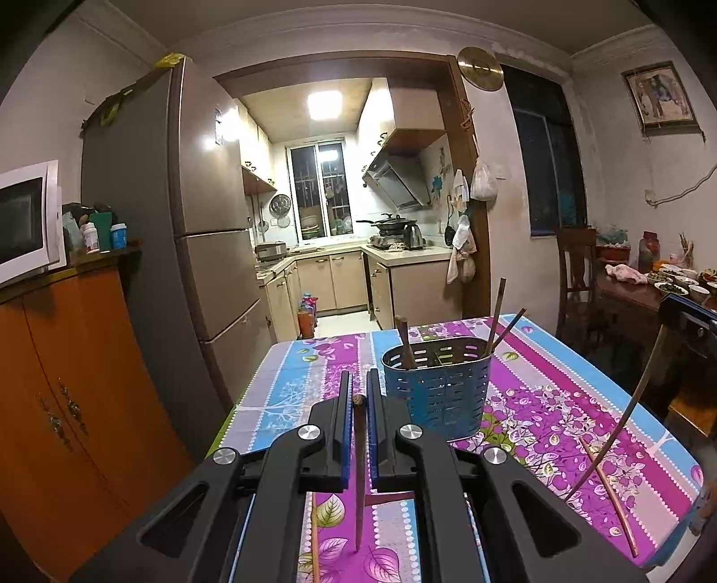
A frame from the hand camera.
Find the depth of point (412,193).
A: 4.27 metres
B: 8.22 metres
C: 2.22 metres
C
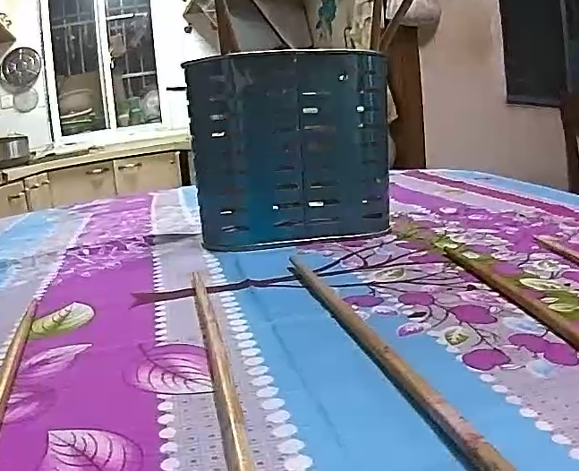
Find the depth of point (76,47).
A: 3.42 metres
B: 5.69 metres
A
